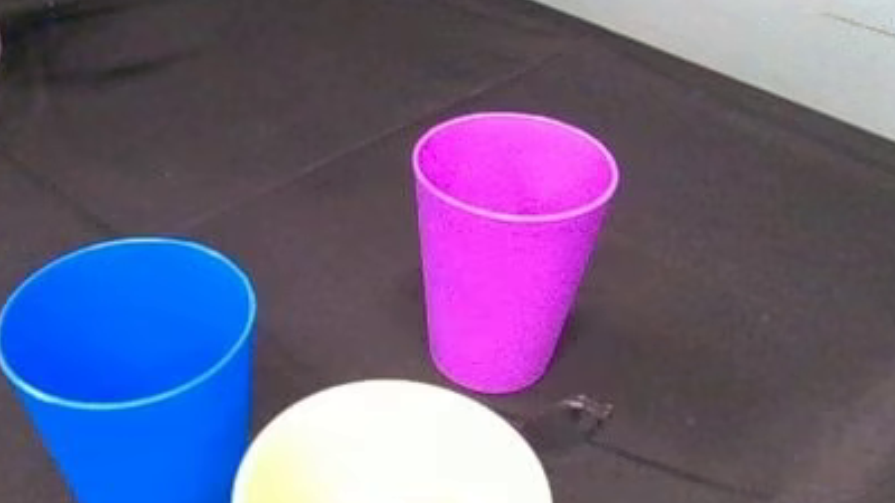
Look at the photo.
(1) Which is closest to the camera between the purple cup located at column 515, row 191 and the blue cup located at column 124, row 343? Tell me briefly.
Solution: Going with the blue cup.
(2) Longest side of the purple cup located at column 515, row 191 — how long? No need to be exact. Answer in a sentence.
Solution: It comes to about 0.10 meters.
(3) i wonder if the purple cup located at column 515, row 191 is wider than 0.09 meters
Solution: no
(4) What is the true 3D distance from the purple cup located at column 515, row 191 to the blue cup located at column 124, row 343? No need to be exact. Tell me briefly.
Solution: Around 0.15 meters.
